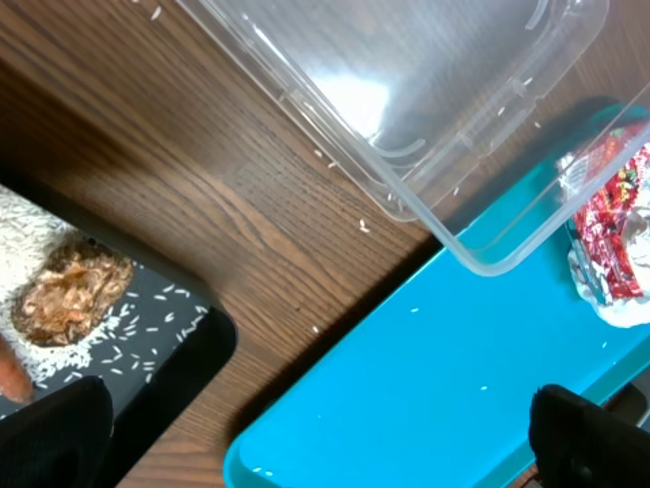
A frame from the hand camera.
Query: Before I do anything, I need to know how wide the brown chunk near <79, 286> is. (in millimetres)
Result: 36
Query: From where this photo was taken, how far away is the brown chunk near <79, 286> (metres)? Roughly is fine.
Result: 0.22
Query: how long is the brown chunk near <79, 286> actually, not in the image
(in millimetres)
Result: 63
